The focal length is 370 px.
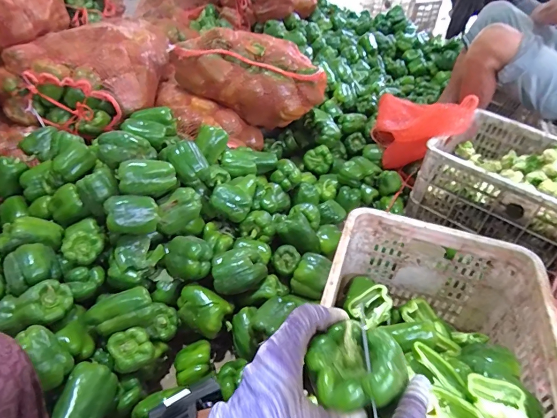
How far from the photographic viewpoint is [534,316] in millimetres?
628

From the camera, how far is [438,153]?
100.2 centimetres

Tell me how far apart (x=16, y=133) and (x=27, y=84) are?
0.145 metres

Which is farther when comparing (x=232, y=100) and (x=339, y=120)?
(x=339, y=120)

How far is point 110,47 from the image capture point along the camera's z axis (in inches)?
42.57

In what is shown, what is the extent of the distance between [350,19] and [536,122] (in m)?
1.679

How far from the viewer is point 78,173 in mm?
838

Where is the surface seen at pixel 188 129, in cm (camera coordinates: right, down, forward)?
(-28.1, -25.0, 114.8)

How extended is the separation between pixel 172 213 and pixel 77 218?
218mm

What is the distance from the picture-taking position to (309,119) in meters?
1.344

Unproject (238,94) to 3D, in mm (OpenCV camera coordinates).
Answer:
(-128, -365, 1170)

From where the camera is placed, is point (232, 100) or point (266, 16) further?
point (266, 16)

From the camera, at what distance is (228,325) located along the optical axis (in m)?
0.771

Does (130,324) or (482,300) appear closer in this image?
(130,324)

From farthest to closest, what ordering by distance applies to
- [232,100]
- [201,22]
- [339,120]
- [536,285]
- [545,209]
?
[201,22] → [339,120] → [232,100] → [545,209] → [536,285]

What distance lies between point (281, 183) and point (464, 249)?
20.95 inches

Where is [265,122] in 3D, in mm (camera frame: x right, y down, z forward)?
(-45, -293, 1241)

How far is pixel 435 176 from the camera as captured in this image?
3.428 ft

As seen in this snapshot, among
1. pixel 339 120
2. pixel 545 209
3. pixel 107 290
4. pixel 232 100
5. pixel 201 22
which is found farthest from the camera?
pixel 201 22

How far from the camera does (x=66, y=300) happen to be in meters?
0.672

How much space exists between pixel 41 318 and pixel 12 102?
27.18 inches

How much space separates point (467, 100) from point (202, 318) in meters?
0.988

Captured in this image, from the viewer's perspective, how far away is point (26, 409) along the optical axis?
1.319 feet
